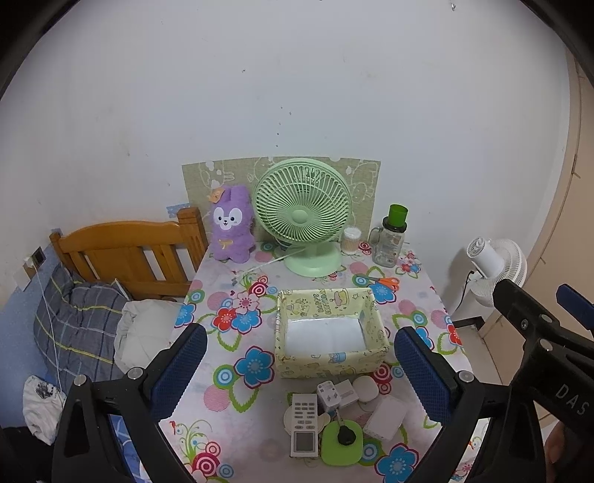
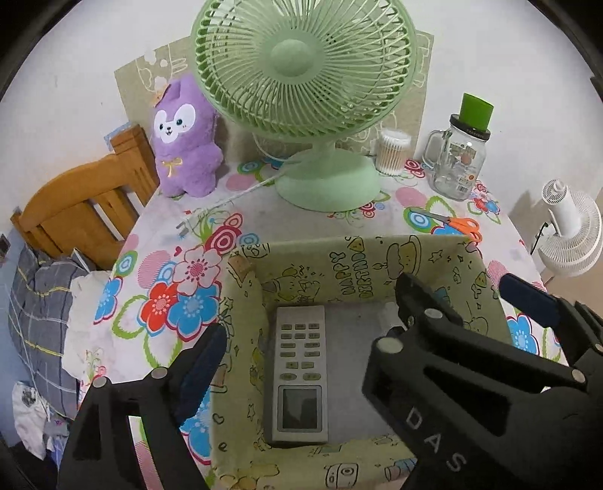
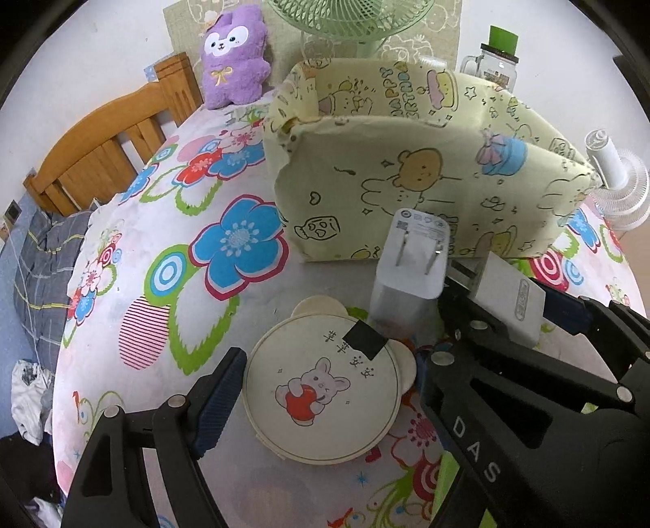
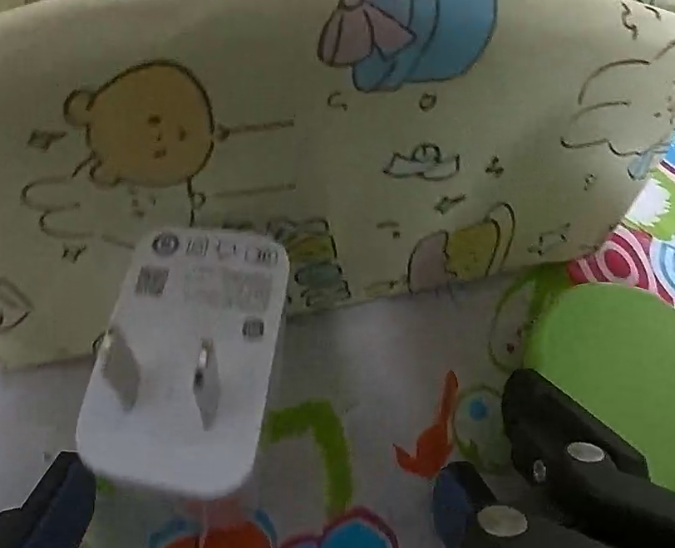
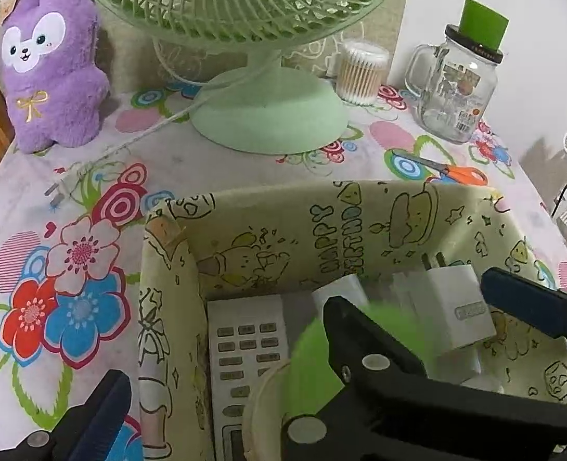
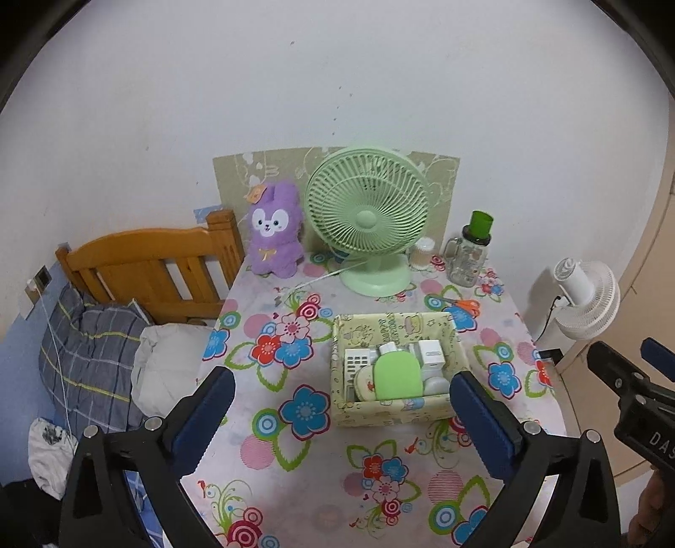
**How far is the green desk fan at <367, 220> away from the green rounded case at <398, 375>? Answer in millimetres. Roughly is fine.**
My estimate is 248 mm.

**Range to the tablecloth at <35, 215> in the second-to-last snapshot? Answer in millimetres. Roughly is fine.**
It's 241 mm away.

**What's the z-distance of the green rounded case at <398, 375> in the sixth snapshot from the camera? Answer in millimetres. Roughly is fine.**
Approximately 371 mm.

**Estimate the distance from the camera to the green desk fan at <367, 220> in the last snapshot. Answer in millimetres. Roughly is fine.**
Its depth is about 401 mm.

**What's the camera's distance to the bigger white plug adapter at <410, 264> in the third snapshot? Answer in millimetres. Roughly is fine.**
About 98 mm from the camera.

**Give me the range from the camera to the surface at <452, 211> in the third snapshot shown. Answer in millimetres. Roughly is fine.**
Approximately 111 mm.

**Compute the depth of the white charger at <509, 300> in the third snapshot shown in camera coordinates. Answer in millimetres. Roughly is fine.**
I'd say 100 mm.

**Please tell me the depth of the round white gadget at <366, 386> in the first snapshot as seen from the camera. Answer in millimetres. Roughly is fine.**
Estimated at 374 mm.

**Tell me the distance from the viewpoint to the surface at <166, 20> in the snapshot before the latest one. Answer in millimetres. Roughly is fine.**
Estimated at 169 mm.

